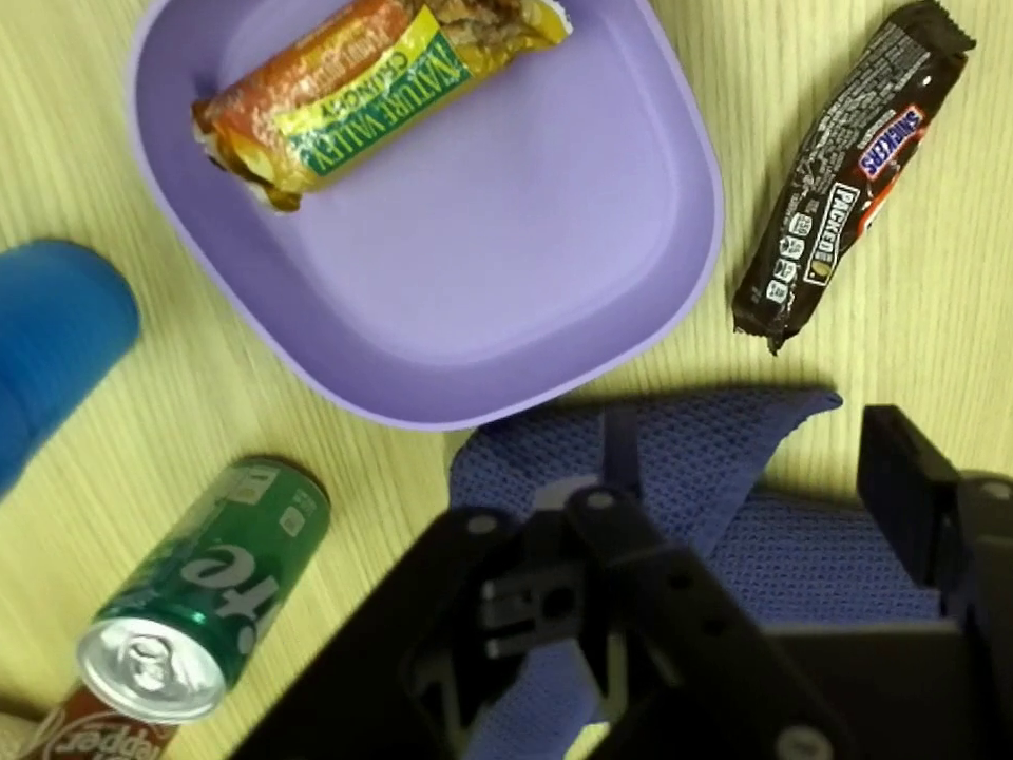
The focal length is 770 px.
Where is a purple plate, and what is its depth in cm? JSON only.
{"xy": [519, 265], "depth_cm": 30.9}
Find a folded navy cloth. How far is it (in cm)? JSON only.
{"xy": [798, 563], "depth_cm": 33.2}
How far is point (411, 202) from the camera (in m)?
0.30
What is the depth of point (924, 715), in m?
0.09
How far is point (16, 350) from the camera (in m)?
0.26
